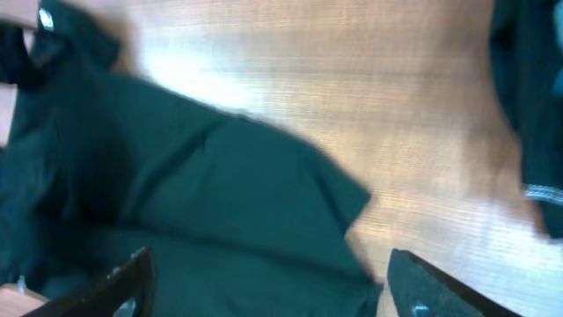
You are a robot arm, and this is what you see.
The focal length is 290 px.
Operator: Estimate the camera's range to the spot at pixel column 531, row 242. [inches] A rough figure will do. Use a full sentence.
Robot: The camera is separated from the spot at pixel column 531, row 242 by 9 inches.
Operator: Estimate the camera's range to the spot at pixel column 481, row 62. [inches] A rough figure will do. Use a full sentence.
Robot: The camera is separated from the spot at pixel column 481, row 62 by 10 inches.
Operator: Estimate the camera's range to the spot at pixel column 493, row 87. [inches] A rough figure will do. Use a full sentence.
Robot: The camera is separated from the spot at pixel column 493, row 87 by 10 inches.
Operator: Estimate the camera's range to the spot at pixel column 327, row 103. [inches] A rough figure will do. Use a full sentence.
Robot: The camera is separated from the spot at pixel column 327, row 103 by 11 inches.
Operator: Estimate the camera's range to the spot at pixel column 435, row 215. [inches] A rough figure will do. Use a full sentence.
Robot: The camera is separated from the spot at pixel column 435, row 215 by 10 inches.
Operator: Estimate the camera's range to the spot at pixel column 73, row 284. [inches] A rough figure will do. Use a full sentence.
Robot: The camera is separated from the spot at pixel column 73, row 284 by 13 inches.
Operator: What's the z-distance of the spot at pixel column 369, row 98 from the camera? [inches] A rough figure will do. Use a full sentence.
Robot: The spot at pixel column 369, row 98 sits 11 inches from the camera.
